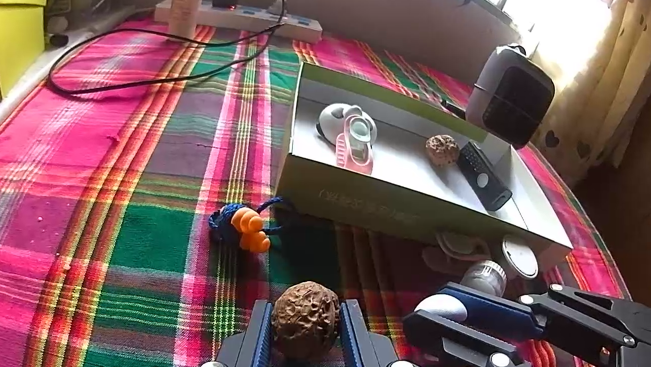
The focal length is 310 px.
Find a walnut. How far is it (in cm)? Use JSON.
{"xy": [306, 309], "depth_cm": 10.7}
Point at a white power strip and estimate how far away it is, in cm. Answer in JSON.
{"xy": [247, 19], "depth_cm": 36.8}
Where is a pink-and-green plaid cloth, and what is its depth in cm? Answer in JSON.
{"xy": [67, 270], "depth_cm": 11.1}
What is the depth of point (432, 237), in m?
0.18
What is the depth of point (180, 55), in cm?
27.2
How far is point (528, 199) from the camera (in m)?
0.25
